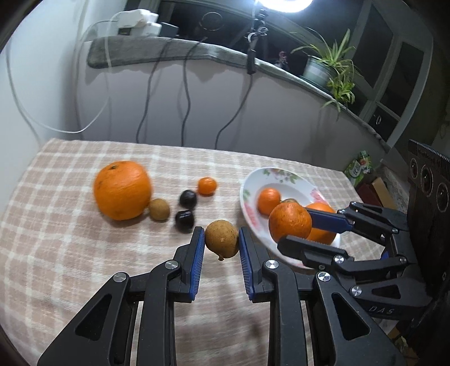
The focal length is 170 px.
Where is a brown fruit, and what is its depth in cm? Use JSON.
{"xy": [221, 238], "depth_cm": 11.5}
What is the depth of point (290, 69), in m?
0.944
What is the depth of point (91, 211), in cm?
16.8
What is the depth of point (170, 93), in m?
0.384
